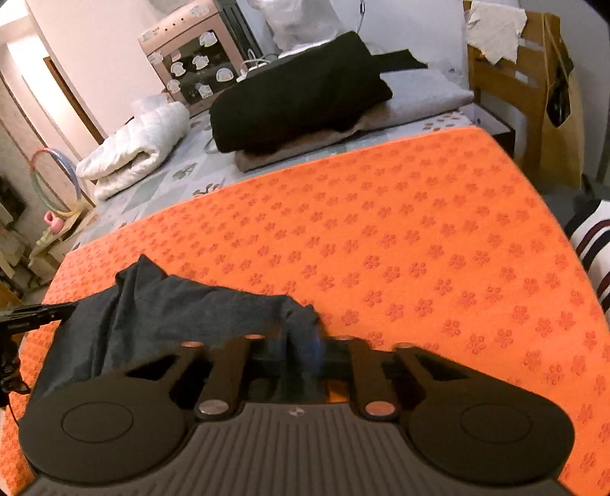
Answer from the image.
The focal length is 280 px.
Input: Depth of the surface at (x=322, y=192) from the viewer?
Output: about 0.263 metres
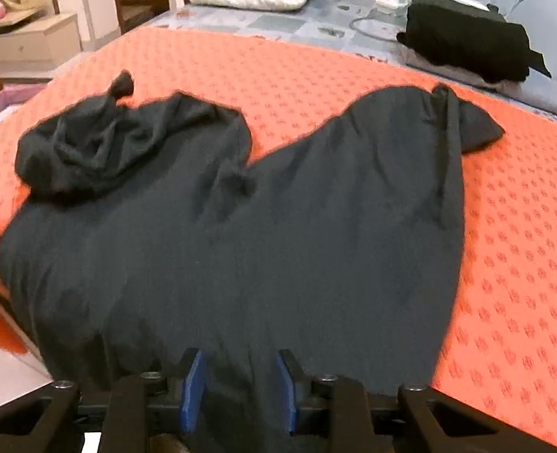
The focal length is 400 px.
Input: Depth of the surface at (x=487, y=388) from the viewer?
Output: about 0.245 metres
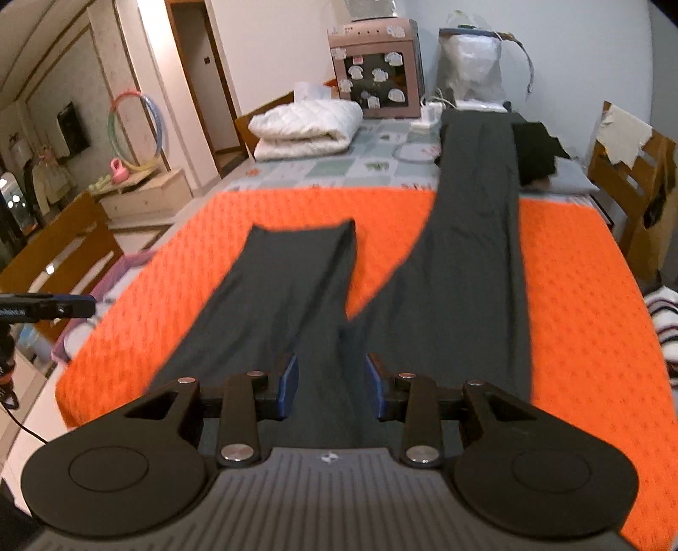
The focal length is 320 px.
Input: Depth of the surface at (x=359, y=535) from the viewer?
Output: about 0.036 metres
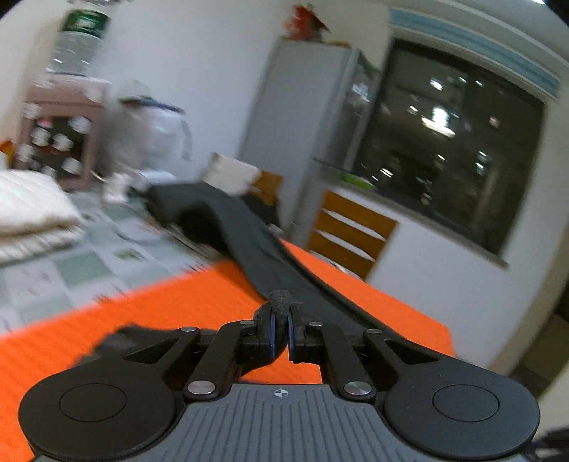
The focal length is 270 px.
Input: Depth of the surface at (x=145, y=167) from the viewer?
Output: about 0.741 metres
